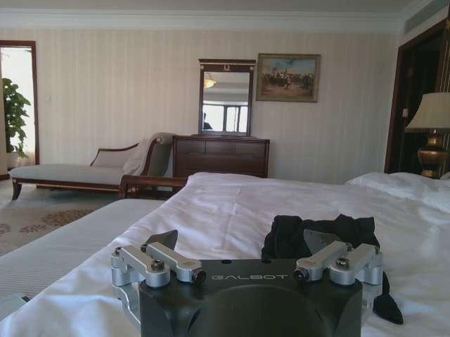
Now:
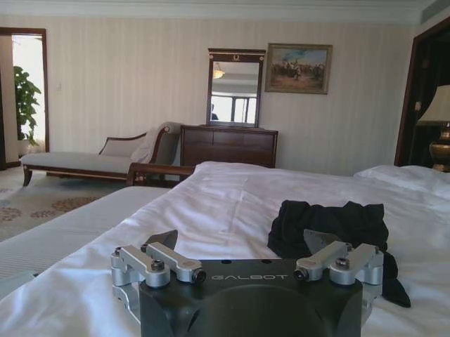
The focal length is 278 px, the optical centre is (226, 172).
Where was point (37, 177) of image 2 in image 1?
[27, 191]
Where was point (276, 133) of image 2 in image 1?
[268, 141]
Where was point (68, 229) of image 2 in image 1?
[59, 246]
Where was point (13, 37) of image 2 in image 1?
[2, 49]
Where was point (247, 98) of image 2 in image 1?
[239, 107]
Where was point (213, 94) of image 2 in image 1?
[204, 103]
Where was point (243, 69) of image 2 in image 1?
[234, 79]
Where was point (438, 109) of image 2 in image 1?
[424, 115]
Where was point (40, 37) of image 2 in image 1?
[29, 49]
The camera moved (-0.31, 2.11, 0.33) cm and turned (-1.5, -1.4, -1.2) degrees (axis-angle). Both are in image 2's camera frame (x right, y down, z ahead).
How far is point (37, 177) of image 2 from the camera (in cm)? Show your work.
Match in image 1: (27, 191)
Lens distortion: small
Corrected for the turn = (27, 191) rotated by (1.5, 1.4, 1.2) degrees = (37, 179)
Disparity in y = 179 - 177 = 2 px, too small to triangulate
Depth by eye: about 384.2 cm
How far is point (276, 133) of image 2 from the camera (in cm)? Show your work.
Match in image 1: (268, 141)
Lens distortion: small
Corrected for the turn = (268, 141) rotated by (1.5, 1.4, 1.2) degrees = (276, 134)
Disparity in y = 134 - 133 = 1 px, too small to triangulate
Depth by eye: about 317.0 cm
